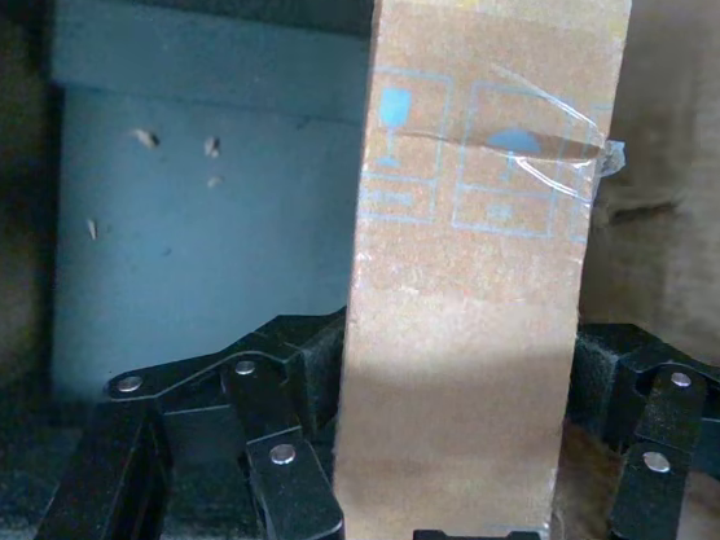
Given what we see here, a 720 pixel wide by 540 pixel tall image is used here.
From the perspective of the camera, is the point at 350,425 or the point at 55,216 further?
the point at 55,216

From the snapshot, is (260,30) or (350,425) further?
(260,30)

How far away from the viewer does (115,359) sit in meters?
0.341

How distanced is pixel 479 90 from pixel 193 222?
0.240 m

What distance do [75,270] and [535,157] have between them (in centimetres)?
29.1

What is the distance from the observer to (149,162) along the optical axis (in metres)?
0.321

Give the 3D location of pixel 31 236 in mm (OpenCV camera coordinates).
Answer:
(-181, -19, 332)

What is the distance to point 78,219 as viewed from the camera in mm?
327

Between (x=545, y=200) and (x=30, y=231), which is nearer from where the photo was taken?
(x=545, y=200)

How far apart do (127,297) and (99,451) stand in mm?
259

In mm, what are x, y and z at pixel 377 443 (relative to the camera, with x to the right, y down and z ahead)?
(4, 39, 127)

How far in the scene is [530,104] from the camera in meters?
0.118

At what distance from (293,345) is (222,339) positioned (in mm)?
228

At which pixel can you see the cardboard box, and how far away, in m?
(472, 284), 0.123 m

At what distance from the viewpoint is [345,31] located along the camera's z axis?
0.961 ft

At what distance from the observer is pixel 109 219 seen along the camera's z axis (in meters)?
0.327

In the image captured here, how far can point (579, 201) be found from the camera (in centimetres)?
11.9

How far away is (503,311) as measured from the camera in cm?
12.3
